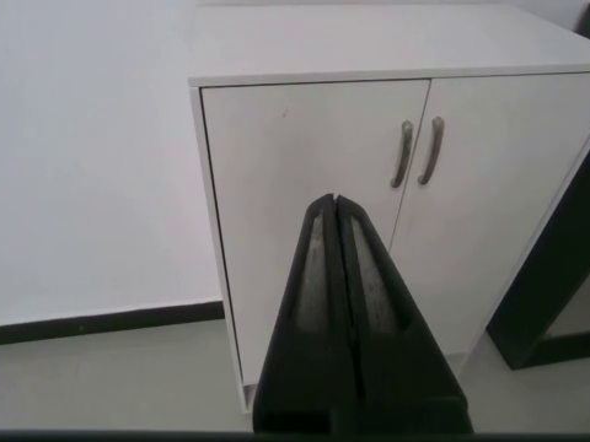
Tell me the distance from the camera to the spot at pixel (359, 79). Measure in millimetres. Digits only. Answer: 451
Tell me the distance from the camera to the spot at pixel (491, 222). Measure in millimetres. Digits only. Answer: 664
Tell me the distance from the camera to the spot at pixel (406, 41). Measure in millimetres. Digits only. Answer: 530
Tell me the distance from the camera to the spot at pixel (542, 160). Measure in millimetres. Digits only. Answer: 594
Tell me the distance from the camera to the spot at pixel (504, 319). Measure in millimetres. Digits only. Answer: 1102
Tell me the distance from the camera to the spot at pixel (60, 236). Measure in millimetres. Digits only. Answer: 917
Give me the depth of the spot at pixel (235, 295). Measure in millimetres. Digits only. Answer: 645
How far apart, point to point, are the spot at pixel (491, 222) and the spot at pixel (504, 319)? Measure in millimetres. Digits only. Answer: 576
